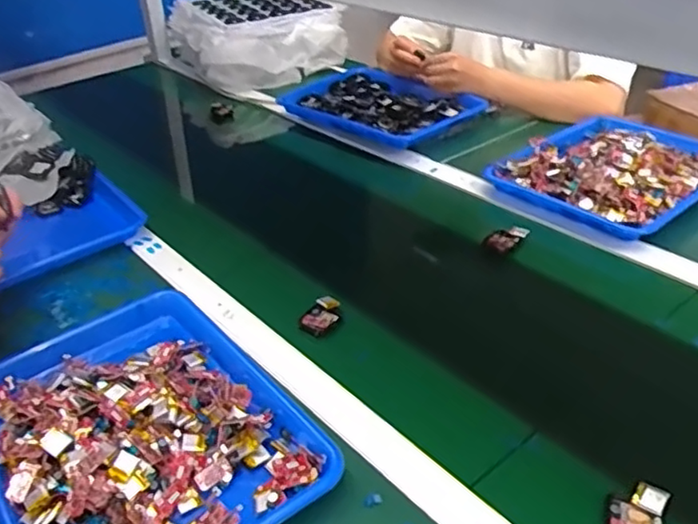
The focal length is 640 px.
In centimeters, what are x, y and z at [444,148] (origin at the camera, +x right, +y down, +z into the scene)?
(16.1, -19.2, 109.5)

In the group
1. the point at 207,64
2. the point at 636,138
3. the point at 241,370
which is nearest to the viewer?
the point at 241,370

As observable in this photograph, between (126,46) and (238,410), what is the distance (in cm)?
176.6

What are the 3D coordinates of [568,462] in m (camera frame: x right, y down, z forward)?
(0.182, 0.166, 0.549)

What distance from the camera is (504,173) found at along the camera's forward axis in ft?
3.043

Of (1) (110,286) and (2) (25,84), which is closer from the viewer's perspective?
(1) (110,286)

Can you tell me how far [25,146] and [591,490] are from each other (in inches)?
36.74

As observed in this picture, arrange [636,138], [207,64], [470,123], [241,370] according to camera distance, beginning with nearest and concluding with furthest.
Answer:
[241,370]
[636,138]
[470,123]
[207,64]

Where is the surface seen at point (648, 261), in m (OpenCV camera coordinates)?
(0.343, -0.001, 0.765)

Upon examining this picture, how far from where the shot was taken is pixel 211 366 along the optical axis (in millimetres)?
634

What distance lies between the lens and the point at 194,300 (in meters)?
0.723

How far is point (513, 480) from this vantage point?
21.47 inches

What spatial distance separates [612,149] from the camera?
96.9cm

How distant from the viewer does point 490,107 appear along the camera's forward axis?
44.98 inches

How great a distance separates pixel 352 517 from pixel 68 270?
498mm

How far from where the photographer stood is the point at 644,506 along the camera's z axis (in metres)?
0.505

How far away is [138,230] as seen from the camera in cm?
85.6

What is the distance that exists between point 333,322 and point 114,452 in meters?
0.266

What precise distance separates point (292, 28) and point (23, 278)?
801 millimetres

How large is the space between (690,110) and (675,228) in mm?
1583

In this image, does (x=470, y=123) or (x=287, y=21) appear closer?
(x=470, y=123)

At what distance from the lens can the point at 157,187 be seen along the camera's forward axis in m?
1.465

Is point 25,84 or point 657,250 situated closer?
point 657,250
